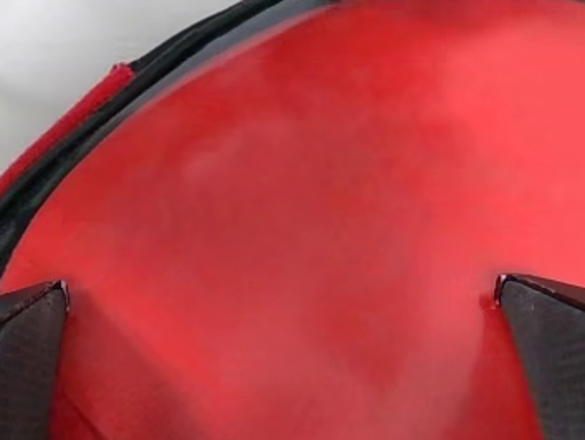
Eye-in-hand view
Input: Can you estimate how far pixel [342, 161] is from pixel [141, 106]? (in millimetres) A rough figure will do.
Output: 36
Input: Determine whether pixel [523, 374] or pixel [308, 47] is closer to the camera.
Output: pixel [523, 374]
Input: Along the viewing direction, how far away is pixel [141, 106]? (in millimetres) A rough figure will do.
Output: 113
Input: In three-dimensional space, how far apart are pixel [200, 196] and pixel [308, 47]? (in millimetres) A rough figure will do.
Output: 36
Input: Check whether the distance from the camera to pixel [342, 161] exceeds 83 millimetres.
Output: yep
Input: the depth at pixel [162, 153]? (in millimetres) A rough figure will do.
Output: 110
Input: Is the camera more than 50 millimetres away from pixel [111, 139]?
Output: yep
